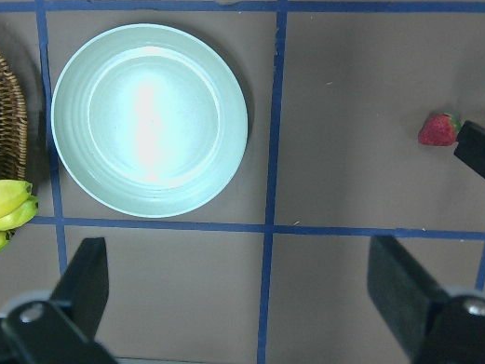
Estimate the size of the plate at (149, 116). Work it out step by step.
Actual span ≈ 19.7 cm
Opposite edges: (51, 120), (247, 120)
Span in pixels = 247 - 51 = 196 px
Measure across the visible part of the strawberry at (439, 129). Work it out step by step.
Actual span ≈ 3.1 cm
Opposite edges: (439, 114), (439, 145)
Span in pixels = 145 - 114 = 31 px
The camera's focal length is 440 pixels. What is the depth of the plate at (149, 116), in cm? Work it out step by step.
Depth = focal length × actual span / span in pixels = 440 × 19.7 / 196 = 44.2 cm
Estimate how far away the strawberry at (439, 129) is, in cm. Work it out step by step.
Depth = focal length × actual span / span in pixels = 440 × 3.1 / 31 = 44.0 cm
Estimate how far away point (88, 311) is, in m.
0.121
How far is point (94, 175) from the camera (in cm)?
46.2
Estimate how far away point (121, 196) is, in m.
0.465
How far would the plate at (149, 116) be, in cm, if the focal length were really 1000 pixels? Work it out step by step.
Depth = focal length × actual span / span in pixels = 1000 × 19.7 / 196 = 100.5 cm
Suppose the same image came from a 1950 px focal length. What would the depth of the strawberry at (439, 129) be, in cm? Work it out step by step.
Depth = focal length × actual span / span in pixels = 1950 × 3.1 / 31 = 195.0 cm
